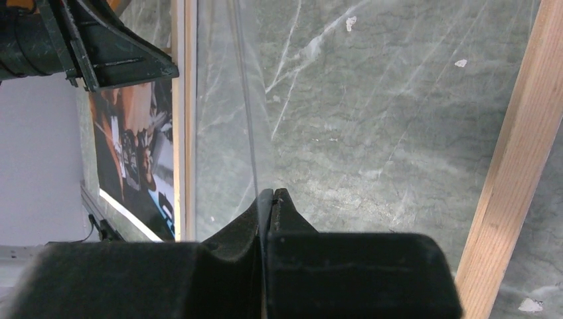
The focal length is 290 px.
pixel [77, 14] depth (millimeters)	256
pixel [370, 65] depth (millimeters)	191
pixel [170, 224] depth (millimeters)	432
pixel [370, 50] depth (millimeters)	189
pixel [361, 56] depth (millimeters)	194
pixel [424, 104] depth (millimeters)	171
